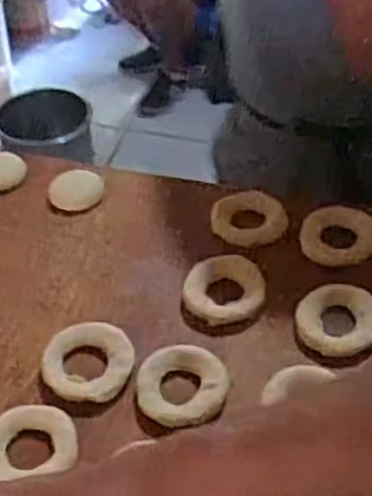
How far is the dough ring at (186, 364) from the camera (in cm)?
64.7
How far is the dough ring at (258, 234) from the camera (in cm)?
79.1
